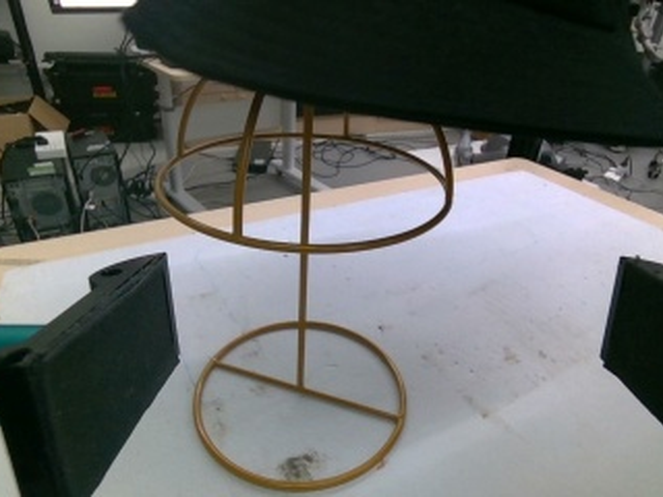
How far away from the viewer does the stand near x=303, y=311 sit? Report lengths in m.
Answer:
0.305 metres
Give an estimate of the distance between pixel x=32, y=65 and pixel x=94, y=340. Report lengths in m.
Answer:
3.216 metres
How far away does pixel x=504, y=174 sit from the point where this was shot? Report lengths in m.
Answer:
0.784 metres
Say the depth of pixel x=525, y=220. Report lengths in m.
Answer:
0.629 metres
How far back from the lens is pixel x=75, y=50? Report lengths in m.
Answer:
2.838 metres
Would you say pixel x=32, y=65 or pixel x=94, y=340 is farther from the camera?
Answer:
Pixel x=32, y=65
